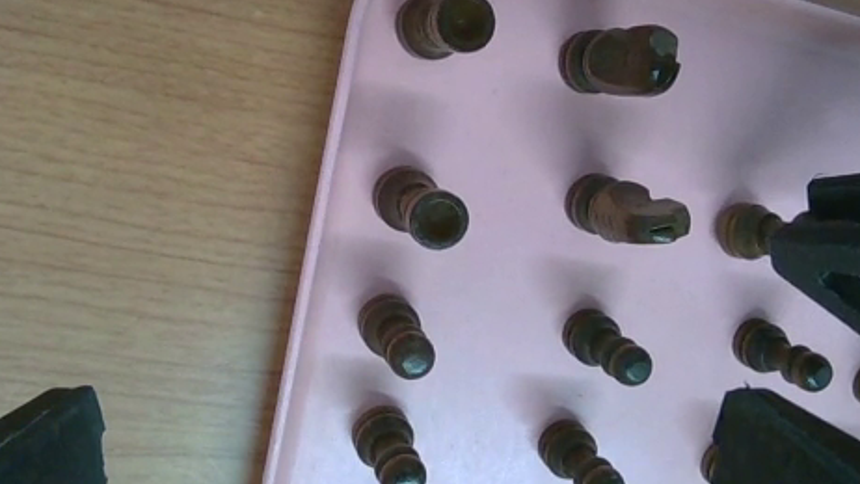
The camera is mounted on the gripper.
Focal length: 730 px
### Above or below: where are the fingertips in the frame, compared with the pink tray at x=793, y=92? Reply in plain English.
In the frame, the fingertips are below the pink tray at x=793, y=92.

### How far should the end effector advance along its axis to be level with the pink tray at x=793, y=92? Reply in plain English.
Along the gripper's pointing direction, the pink tray lies ahead of the fingertips by 5.4 inches.

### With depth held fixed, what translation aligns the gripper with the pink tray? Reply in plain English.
The planar move that aligns the end effector with the pink tray is 4.6 inches to the right and 0.0 inches up.

